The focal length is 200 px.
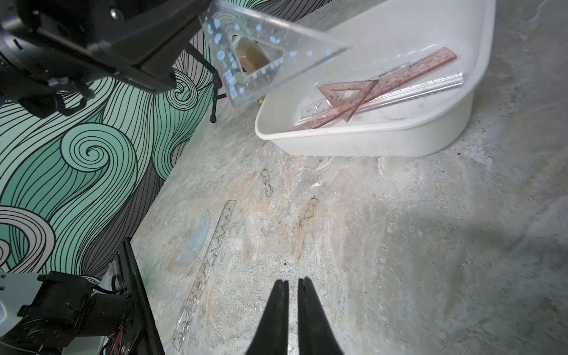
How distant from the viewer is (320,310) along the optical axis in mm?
73

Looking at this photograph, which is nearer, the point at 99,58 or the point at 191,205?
the point at 99,58

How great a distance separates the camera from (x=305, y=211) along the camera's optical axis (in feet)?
0.777

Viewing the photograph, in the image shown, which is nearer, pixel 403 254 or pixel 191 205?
pixel 403 254

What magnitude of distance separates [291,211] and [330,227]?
58 millimetres

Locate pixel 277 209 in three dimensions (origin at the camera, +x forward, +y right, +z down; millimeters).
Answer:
(268, -8, 40)

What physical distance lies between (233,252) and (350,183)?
0.613 feet

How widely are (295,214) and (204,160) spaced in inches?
13.70

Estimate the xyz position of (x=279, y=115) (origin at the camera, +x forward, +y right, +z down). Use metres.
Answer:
(0.313, -0.007, -0.090)

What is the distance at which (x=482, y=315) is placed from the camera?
0.122 metres

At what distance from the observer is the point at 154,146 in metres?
0.685

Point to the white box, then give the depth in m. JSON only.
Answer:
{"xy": [430, 134], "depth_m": 0.151}

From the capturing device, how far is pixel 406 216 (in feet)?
0.555

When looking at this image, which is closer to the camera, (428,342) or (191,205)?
(428,342)

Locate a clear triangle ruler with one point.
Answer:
[270, 51]

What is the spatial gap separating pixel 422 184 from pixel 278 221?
0.528ft

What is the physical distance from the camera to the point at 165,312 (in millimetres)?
346

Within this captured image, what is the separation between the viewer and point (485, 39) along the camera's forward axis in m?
0.136

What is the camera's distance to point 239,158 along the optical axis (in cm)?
38.9
